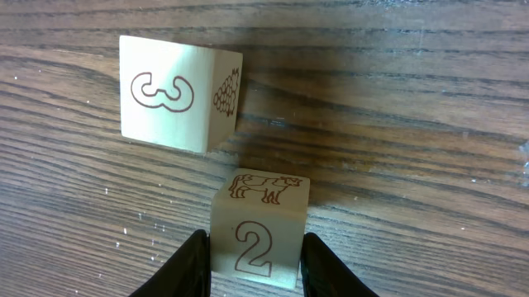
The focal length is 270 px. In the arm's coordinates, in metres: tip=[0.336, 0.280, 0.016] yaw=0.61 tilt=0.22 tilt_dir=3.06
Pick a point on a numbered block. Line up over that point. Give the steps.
Numbered block: at (259, 203)
Spot straight below the gripper: (261, 245)
Offset right in the image ≈ 0.000 m
Offset up in the image ≈ 0.019 m
Image right, in the arm's axes = (cos(yaw), sin(yaw)) = (cos(0.61), sin(0.61)) = (0.820, 0.573)
Image up, in the arm's axes = (-sin(yaw), cos(yaw)) = (-0.573, 0.820)
Move = offset right · image right + offset up · image up = 0.000 · (0.820, 0.573) + 0.019 · (-0.573, 0.820) = (-0.011, 0.016) m
New position = tip + move = (0.336, 0.280) + (-0.011, 0.016) = (0.325, 0.296) m
Length of the move = √((-0.011)² + 0.016²) = 0.019 m
Already lined up (within 0.02 m)? 0.019 < 0.02, so yes
